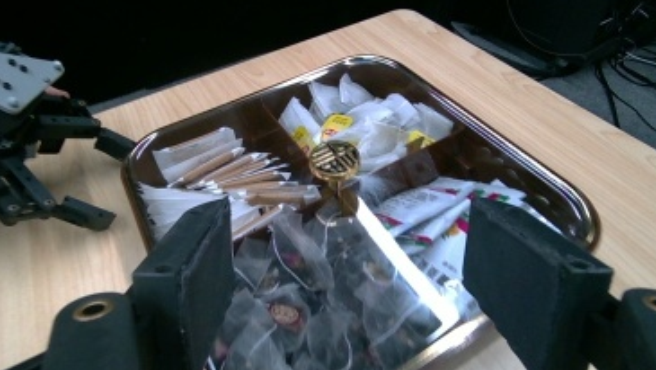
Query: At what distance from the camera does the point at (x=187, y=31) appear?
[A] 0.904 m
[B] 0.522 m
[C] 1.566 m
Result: [A] 0.904 m
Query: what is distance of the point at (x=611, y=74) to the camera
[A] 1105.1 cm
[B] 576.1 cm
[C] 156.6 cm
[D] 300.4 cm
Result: [C] 156.6 cm
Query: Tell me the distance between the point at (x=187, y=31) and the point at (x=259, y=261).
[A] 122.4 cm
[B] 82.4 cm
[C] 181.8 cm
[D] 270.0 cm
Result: [B] 82.4 cm
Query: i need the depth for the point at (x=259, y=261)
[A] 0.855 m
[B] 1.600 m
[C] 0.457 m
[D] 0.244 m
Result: [D] 0.244 m
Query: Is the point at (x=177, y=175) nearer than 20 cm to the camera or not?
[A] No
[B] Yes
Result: [A] No
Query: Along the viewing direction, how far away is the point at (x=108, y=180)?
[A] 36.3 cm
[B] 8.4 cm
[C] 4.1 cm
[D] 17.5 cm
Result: [A] 36.3 cm
